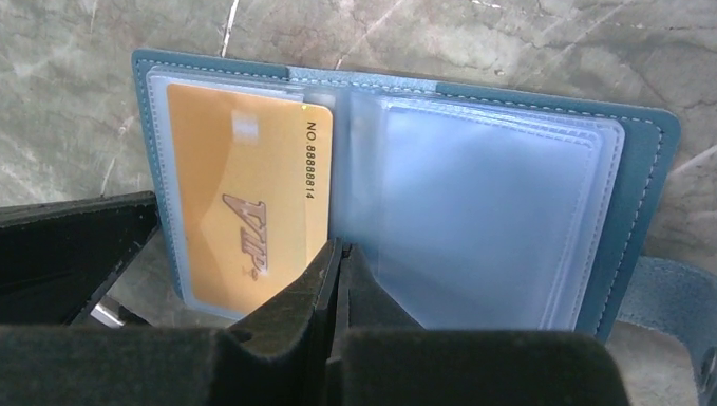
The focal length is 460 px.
Prompt: Is the point at [565, 197] farther from the camera than the point at [57, 382], or is it the other way around?
[A] the point at [565, 197]
[B] the point at [57, 382]
Response: [A]

Prompt: Is the point at [590, 269] farther from the camera than the point at [246, 210], or is it the other way around?
[A] the point at [590, 269]
[B] the point at [246, 210]
Response: [B]

Prompt: Is the point at [684, 368] farther from the camera than the point at [210, 336], or is it the other way around?
[A] the point at [684, 368]
[B] the point at [210, 336]
Response: [A]

Prompt: Say the depth of the point at [383, 31].
[A] 82 mm
[B] 54 mm
[C] 123 mm
Response: [C]

Prompt: For the log: distance between the point at [383, 31] and the point at [246, 210]?
[A] 159 mm
[B] 73 mm
Response: [B]

Prompt: Can you estimate how far the point at [684, 368] is from the point at [590, 269]?
[A] 174 mm
[B] 45 mm
[C] 23 mm
[D] 89 mm
Response: [B]

Prompt: Checking: how far is the point at [210, 336] from the point at [565, 197]?
[A] 106 mm
[B] 51 mm
Response: [A]

